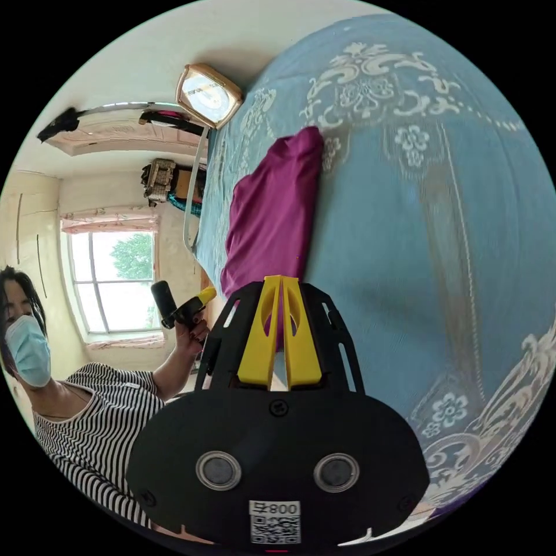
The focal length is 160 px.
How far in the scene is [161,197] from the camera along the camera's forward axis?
2194 millimetres

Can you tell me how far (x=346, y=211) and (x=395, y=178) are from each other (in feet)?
0.273

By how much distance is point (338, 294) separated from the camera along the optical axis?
0.225m

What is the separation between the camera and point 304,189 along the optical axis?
0.254 metres

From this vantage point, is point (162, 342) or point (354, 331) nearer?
point (354, 331)

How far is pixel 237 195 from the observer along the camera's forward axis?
1.465 ft

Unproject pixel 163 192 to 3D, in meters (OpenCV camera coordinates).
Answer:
(-1.894, -1.410, 2.096)

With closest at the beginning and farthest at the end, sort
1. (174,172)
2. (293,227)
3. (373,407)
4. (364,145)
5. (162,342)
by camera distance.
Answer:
1. (373,407)
2. (364,145)
3. (293,227)
4. (174,172)
5. (162,342)

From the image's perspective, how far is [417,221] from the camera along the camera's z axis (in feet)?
0.439

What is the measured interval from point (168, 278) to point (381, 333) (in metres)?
4.349

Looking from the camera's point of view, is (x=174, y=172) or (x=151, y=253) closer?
(x=174, y=172)

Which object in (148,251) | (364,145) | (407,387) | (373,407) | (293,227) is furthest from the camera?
(148,251)

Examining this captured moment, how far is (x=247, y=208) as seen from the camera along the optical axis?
42.3 cm

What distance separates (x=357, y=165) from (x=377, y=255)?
13.8 cm

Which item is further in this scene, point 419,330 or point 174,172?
point 174,172

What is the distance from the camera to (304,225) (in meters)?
0.265

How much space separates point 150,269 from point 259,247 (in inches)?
166.56

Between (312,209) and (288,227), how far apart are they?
0.058 metres

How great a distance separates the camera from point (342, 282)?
0.220m

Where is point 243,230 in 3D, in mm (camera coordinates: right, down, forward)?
(-99, -134, 446)

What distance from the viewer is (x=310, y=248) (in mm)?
271

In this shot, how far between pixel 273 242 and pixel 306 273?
0.358 feet

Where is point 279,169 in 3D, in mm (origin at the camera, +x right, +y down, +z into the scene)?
(2, -249, 328)
